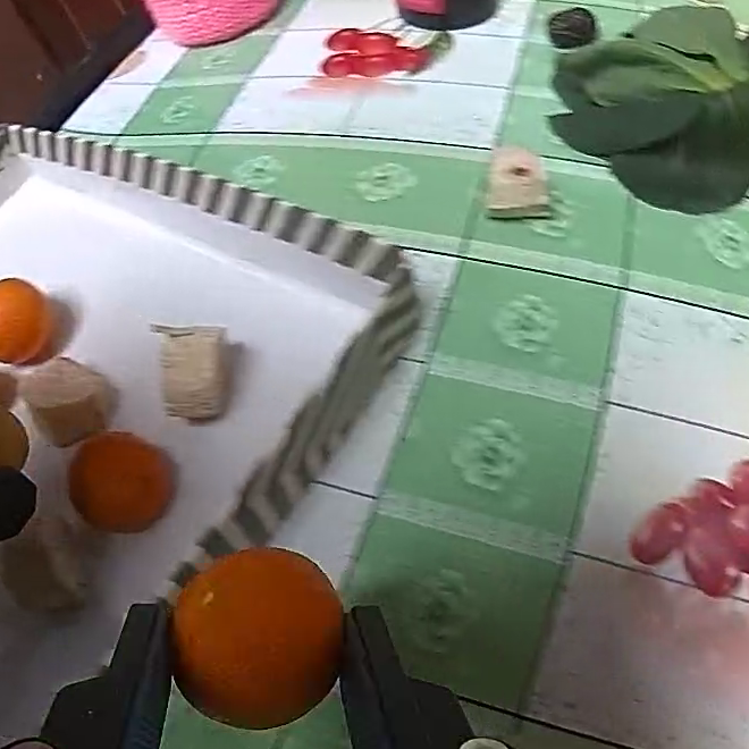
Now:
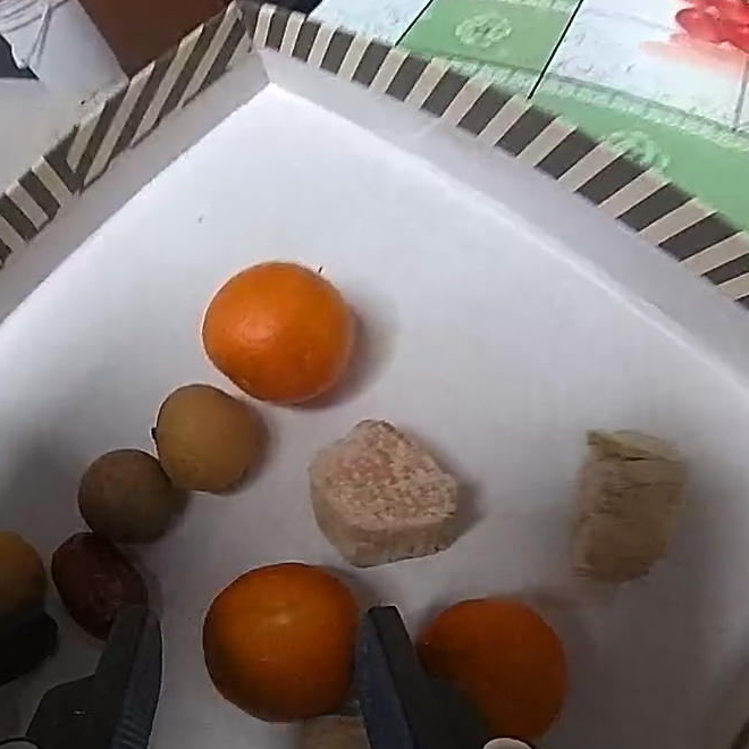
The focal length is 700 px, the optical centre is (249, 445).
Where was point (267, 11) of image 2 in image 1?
[15, 129]
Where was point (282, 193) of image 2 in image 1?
[30, 245]
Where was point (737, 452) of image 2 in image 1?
[298, 333]
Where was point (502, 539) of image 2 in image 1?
[133, 409]
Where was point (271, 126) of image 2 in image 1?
[29, 204]
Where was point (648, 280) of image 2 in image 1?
[234, 244]
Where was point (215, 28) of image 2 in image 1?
out of view
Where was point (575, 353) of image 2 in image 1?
[192, 300]
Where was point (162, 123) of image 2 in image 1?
out of view
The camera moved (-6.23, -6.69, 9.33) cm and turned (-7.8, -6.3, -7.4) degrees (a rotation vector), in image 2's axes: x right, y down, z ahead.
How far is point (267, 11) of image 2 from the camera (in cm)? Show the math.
Match in image 1: (15, 129)
Lens distortion: too large to triangulate
Depth by eye ≈ 18.4 cm
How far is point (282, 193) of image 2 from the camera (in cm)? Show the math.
Match in image 1: (30, 245)
Lens distortion: too large to triangulate
Depth by eye ≈ 19.9 cm
